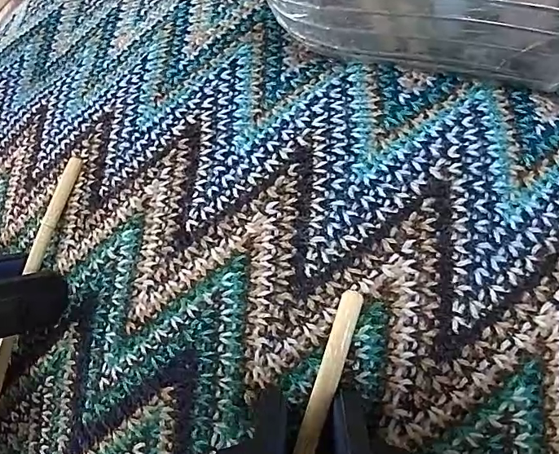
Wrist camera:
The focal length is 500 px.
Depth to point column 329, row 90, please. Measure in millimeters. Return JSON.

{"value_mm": 155}

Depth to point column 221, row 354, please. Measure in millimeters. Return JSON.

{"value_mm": 130}

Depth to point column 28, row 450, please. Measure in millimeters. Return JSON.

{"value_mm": 138}

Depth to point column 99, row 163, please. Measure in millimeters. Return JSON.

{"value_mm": 175}

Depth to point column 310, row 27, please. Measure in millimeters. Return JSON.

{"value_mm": 154}

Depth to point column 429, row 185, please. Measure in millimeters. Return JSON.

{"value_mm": 130}

